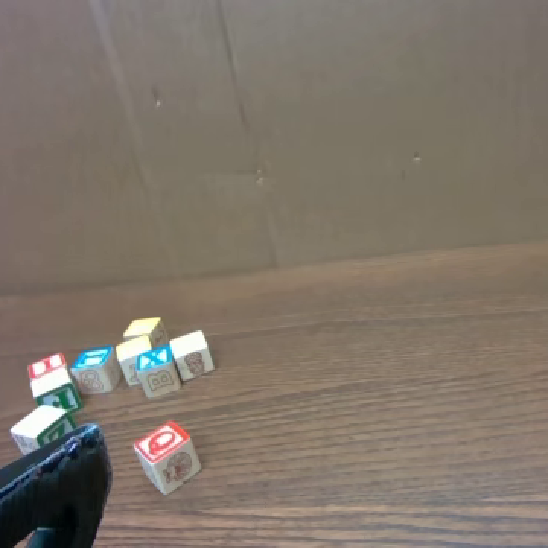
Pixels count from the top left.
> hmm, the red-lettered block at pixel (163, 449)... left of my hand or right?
left
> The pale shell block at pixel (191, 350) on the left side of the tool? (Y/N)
Y
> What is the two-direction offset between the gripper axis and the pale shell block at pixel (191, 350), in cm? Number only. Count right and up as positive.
(-14.0, -17.9)
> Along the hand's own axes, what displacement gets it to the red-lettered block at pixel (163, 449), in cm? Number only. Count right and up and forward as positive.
(-12.3, -17.7, 18.0)
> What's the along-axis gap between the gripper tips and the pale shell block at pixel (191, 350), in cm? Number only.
30.2
